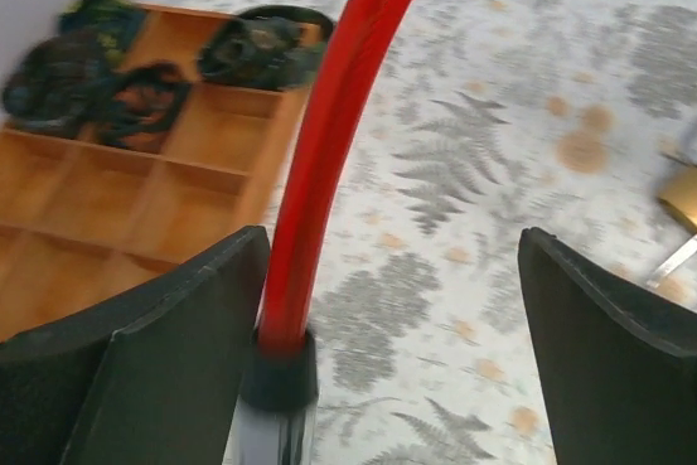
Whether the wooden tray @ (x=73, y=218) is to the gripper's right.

no

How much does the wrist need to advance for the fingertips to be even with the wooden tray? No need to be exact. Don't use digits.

one hundred ninety-four millimetres

